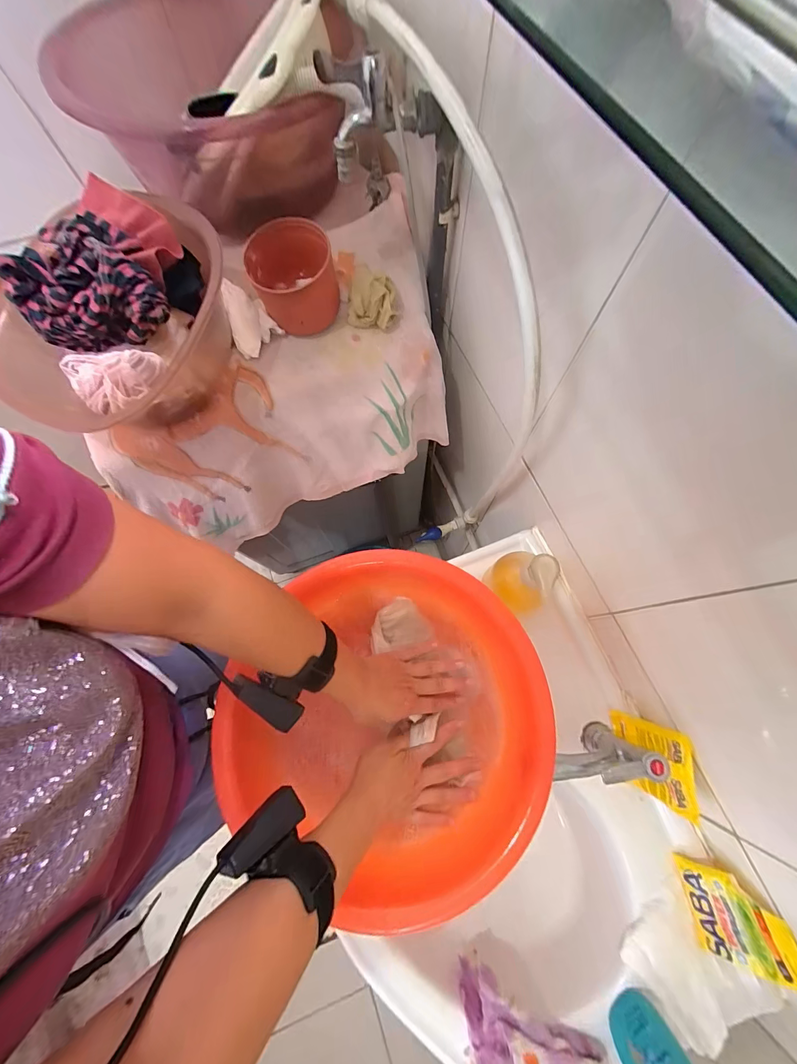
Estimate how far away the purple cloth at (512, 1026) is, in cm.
40.8
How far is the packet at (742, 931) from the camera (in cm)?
38.8
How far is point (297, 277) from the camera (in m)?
0.418
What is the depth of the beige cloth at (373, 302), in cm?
47.7
